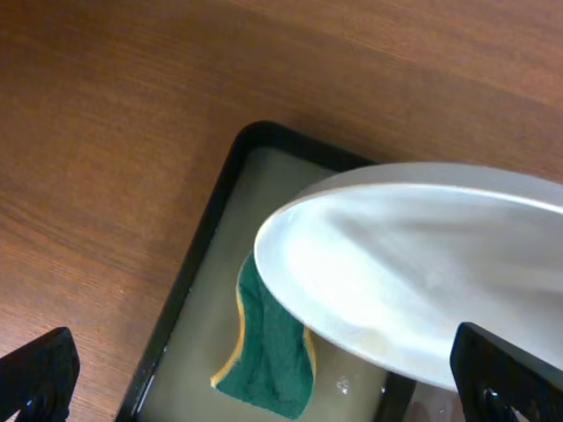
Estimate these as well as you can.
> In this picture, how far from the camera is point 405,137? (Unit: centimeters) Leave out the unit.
34.4
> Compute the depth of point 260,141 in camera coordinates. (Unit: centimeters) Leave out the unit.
32.6
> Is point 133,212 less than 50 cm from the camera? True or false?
true
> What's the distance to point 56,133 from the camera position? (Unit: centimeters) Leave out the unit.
33.4
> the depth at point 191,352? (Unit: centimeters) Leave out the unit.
30.0
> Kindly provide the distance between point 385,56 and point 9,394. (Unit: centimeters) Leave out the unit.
37.1
